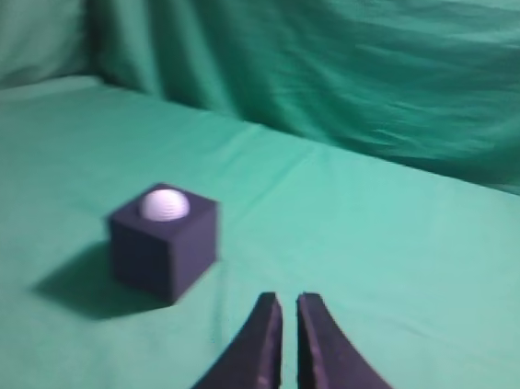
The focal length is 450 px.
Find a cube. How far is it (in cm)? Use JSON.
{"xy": [165, 243], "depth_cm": 41.3}
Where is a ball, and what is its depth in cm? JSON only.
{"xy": [163, 204], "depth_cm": 43.6}
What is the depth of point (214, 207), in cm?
46.7
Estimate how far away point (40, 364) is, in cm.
38.6
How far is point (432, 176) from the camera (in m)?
0.74
